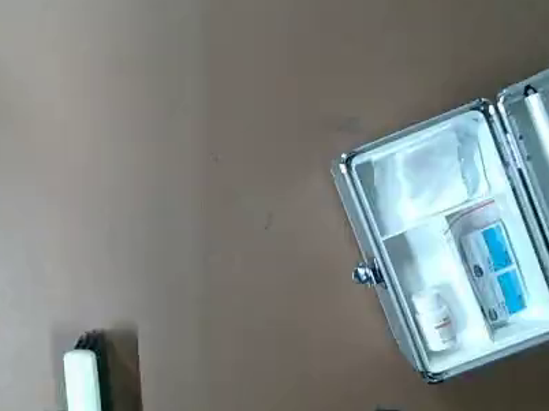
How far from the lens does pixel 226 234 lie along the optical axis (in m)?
0.646

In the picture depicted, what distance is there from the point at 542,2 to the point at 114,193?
0.561 m

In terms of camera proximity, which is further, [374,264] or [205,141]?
[205,141]

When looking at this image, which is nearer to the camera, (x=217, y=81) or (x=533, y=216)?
(x=533, y=216)

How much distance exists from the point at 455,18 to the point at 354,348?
0.415 m

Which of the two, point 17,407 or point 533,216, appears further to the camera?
point 17,407

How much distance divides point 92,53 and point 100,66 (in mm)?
18

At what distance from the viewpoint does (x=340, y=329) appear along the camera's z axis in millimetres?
646

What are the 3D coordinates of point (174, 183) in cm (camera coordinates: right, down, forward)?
(-12.3, -2.6, 64.6)

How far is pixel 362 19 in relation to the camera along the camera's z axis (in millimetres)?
644

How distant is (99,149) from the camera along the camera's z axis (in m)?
0.646

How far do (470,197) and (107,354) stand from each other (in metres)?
0.465

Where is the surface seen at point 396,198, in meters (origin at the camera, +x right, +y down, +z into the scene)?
(0.124, -0.006, 0.545)

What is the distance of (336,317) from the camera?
2.118 ft

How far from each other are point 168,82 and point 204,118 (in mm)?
61

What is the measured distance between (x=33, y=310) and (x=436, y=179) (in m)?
0.504

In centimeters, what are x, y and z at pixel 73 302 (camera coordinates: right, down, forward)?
(-25.2, 12.2, 64.7)

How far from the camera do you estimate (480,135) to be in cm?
53.8

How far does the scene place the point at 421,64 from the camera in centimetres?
64.4

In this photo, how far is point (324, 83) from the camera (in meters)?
0.645

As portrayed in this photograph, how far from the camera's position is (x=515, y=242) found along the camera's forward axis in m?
0.554
